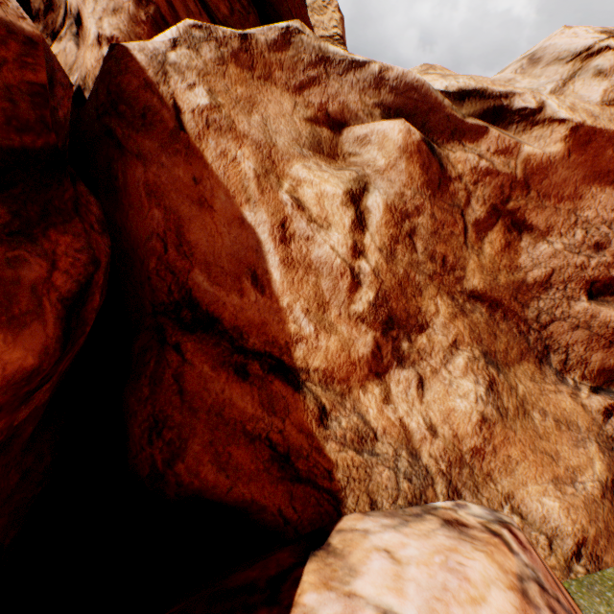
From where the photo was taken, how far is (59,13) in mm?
8445

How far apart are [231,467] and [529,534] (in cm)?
583

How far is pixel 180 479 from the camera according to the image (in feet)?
14.4

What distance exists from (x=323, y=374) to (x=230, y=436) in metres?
1.81

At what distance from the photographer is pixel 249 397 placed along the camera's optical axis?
4.72 m

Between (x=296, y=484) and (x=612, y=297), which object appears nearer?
(x=296, y=484)

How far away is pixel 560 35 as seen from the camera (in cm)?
673

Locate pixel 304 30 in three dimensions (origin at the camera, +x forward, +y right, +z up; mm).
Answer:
(5934, -46, 5350)

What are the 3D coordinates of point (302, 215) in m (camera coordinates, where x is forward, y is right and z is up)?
(5.45, -0.08, 1.63)

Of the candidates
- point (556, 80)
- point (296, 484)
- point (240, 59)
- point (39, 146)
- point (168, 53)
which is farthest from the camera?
point (556, 80)

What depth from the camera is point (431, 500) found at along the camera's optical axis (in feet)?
18.2

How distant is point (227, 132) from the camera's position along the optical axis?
17.4ft

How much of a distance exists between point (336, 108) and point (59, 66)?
452 centimetres

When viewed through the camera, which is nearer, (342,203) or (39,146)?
(39,146)

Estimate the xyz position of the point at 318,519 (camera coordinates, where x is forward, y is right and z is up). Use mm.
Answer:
(4785, 172, -3312)

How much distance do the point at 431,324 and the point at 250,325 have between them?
3.50m

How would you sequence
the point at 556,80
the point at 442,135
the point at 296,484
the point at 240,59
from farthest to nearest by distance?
the point at 556,80, the point at 442,135, the point at 240,59, the point at 296,484

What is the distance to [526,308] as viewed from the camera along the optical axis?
684 cm

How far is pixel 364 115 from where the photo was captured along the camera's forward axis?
6.11m

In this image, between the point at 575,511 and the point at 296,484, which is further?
the point at 575,511

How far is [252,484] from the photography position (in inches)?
178

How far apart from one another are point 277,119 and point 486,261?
16.9ft

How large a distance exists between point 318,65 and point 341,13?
4618cm
